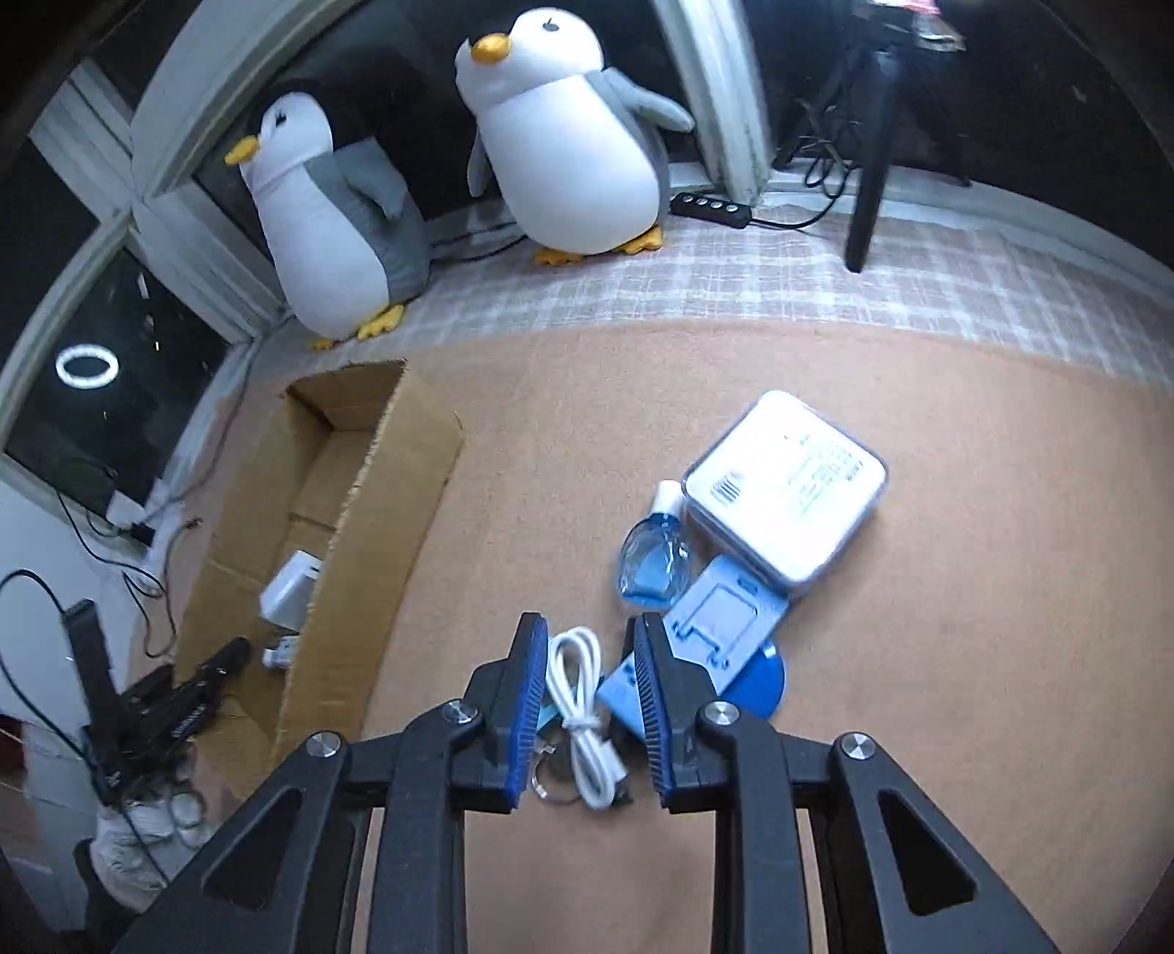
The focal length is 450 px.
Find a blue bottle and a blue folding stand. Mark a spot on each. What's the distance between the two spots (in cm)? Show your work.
Blue bottle: at (650, 562), depth ≈ 19.0 cm
Blue folding stand: at (723, 617), depth ≈ 16.4 cm
Gap across the image ≈ 3.2 cm
Depth gap = 19.0 - 16.4 = 2.6 cm
Total distance = sqrt(gap across the image^2 + depth gap^2) = sqrt(3.2^2 + 2.6^2) = 4.1 cm
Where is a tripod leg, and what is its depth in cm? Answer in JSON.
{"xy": [870, 184], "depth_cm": 18.6}
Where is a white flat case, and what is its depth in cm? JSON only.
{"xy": [786, 485], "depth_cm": 17.0}
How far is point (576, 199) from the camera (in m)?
0.259
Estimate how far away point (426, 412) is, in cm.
23.4
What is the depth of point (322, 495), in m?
0.302
